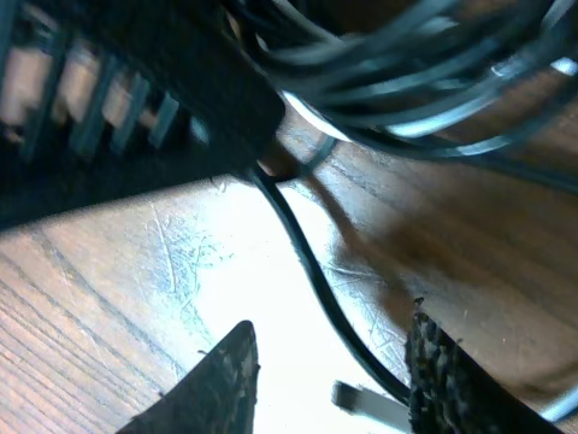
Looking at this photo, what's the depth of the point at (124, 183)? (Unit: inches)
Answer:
The camera is 2.2 inches from the point at (124, 183).
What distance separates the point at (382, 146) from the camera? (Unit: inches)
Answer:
4.2 inches.
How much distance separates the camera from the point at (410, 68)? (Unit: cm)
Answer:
It's roughly 8.9 centimetres from the lens.
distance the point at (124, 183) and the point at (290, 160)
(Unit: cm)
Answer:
About 7.2 centimetres apart.
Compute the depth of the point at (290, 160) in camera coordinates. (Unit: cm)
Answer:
Approximately 12.1 centimetres.
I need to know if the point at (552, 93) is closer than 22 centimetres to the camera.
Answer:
Yes.
